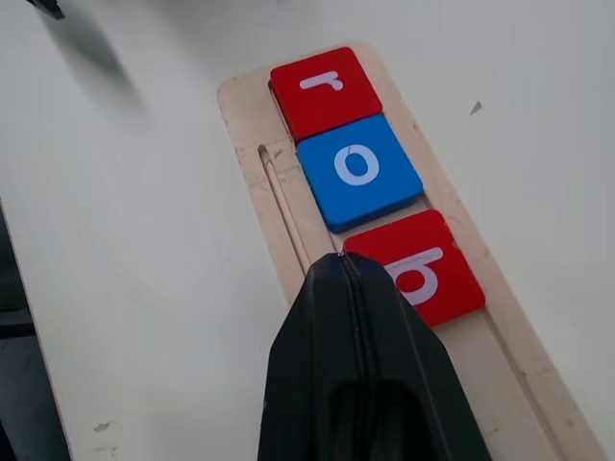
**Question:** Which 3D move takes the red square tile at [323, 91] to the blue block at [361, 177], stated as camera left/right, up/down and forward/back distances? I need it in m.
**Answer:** right: 0.012, down: 0.033, back: 0.013

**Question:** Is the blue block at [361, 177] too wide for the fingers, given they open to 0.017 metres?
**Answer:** yes

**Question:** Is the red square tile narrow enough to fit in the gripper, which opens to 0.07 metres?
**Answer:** yes

